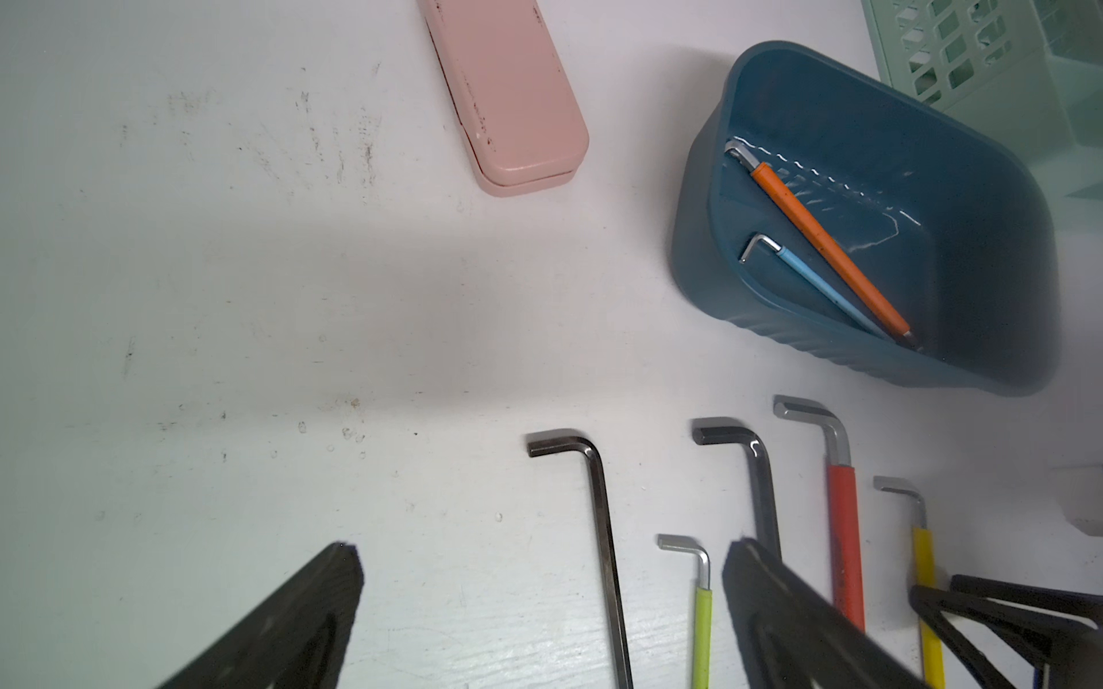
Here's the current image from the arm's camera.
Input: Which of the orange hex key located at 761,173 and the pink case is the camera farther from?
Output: The orange hex key.
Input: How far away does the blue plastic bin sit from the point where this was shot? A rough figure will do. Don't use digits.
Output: Thirty centimetres.
